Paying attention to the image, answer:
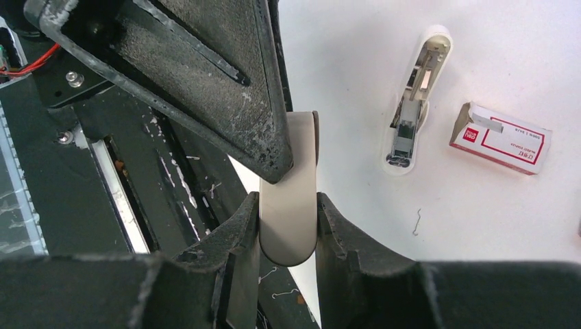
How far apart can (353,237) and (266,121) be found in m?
0.048

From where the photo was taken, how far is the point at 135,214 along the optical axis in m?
0.241

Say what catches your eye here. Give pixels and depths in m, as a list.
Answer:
- white label (500,137): 0.232 m

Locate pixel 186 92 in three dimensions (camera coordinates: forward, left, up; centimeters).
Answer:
(9.8, 3.6, 2.4)

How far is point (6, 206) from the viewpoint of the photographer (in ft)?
0.785

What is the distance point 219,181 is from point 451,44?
208 mm

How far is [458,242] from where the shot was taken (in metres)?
0.228

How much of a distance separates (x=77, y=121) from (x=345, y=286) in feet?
0.941

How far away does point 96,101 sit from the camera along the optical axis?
0.264 m

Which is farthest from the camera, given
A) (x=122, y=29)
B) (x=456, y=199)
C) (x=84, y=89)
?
(x=84, y=89)

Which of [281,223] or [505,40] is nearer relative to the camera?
[281,223]

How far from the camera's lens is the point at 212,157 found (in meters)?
0.267

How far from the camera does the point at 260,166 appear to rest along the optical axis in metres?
0.106

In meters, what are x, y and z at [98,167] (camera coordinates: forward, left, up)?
(0.246, 0.164, -0.002)

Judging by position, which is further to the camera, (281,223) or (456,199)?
(456,199)

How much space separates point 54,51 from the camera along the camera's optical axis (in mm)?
265

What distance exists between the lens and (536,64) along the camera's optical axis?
0.266 meters

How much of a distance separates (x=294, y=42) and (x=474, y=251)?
0.236 meters
